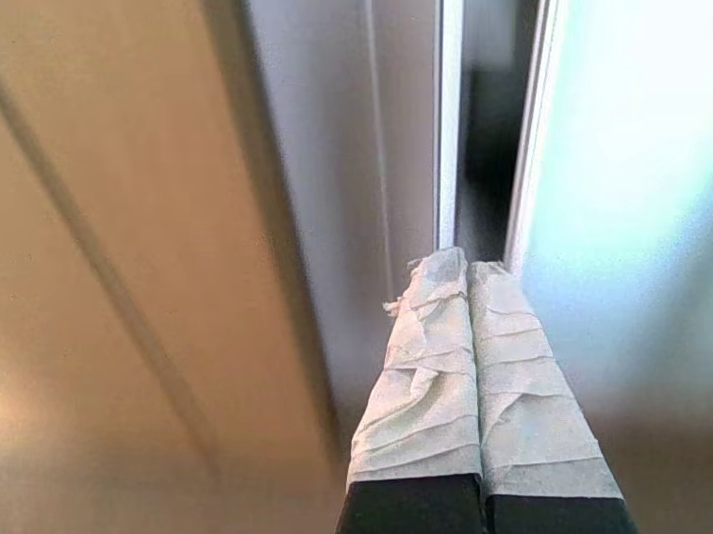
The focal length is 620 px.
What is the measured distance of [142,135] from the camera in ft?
1.33

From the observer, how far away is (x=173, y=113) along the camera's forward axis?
391 millimetres

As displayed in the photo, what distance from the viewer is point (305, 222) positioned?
0.57m

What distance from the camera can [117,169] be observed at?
42.6cm

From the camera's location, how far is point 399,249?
1.914 feet

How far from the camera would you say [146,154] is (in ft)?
1.36

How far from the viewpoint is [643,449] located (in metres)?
0.80

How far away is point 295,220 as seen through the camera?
1.564ft

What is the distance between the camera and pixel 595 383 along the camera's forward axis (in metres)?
0.72
